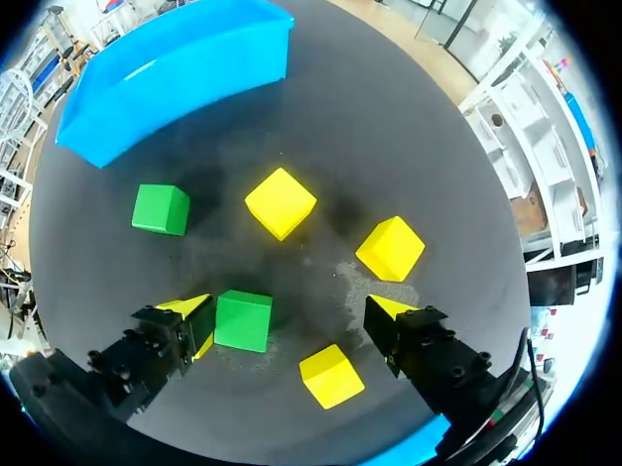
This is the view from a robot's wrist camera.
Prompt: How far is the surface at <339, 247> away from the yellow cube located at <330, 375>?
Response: 3.3 in

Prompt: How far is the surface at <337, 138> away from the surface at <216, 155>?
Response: 3.8 in

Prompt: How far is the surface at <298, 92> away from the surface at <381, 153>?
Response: 3.6 in

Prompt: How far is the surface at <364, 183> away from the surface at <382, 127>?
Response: 2.5 in

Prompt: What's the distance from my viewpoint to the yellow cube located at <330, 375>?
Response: 3.8 in

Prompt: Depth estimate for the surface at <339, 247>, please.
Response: 5.5 in

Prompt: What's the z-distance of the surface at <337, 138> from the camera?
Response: 6.1 in

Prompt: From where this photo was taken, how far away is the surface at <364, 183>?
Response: 6.0 in

